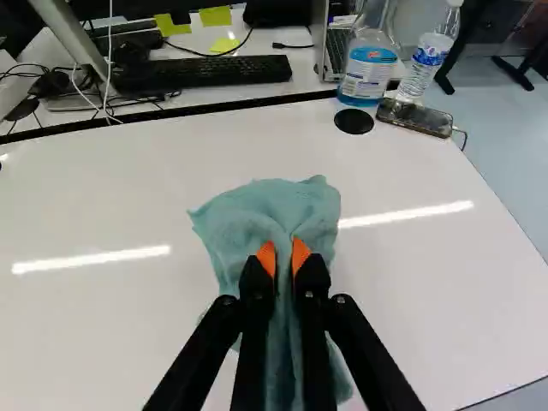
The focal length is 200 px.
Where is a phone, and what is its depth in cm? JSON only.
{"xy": [414, 117], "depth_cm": 45.8}
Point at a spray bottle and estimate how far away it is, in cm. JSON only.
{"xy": [371, 61], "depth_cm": 40.8}
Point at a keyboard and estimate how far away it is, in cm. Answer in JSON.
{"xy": [205, 75], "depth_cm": 51.2}
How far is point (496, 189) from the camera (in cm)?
132.7
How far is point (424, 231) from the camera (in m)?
0.335
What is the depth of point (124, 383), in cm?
23.4
